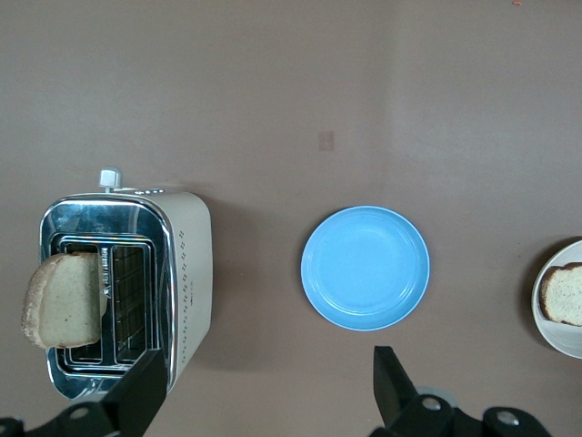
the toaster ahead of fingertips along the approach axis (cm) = 22
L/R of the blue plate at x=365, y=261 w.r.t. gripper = right
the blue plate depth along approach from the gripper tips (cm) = 40
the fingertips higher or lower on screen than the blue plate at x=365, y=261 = lower
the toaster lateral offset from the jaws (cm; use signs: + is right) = -15
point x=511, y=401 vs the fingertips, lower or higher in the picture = lower
